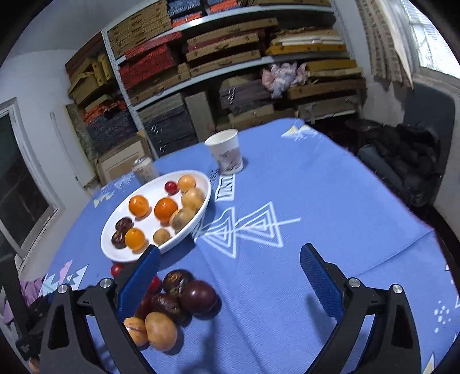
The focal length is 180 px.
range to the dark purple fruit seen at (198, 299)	15.3 centimetres
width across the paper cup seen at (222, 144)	5.8 centimetres
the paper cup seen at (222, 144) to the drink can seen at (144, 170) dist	23.6 centimetres
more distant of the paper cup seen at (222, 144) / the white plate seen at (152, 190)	the white plate
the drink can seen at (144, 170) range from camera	43.2 centimetres
